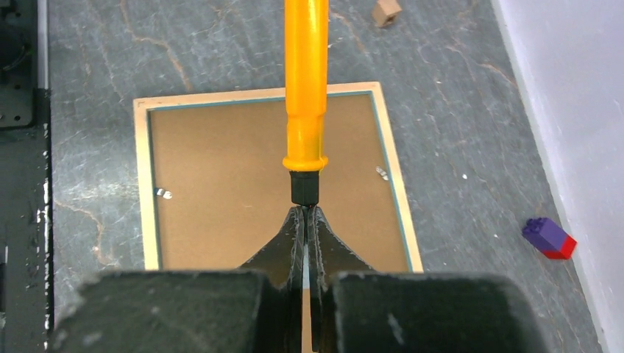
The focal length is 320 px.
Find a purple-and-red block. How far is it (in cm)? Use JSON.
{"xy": [544, 234], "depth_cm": 45.3}
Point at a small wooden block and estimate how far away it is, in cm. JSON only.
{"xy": [384, 16], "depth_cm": 49.2}
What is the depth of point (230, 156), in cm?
41.2
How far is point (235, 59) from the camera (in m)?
0.45
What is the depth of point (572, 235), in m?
0.50
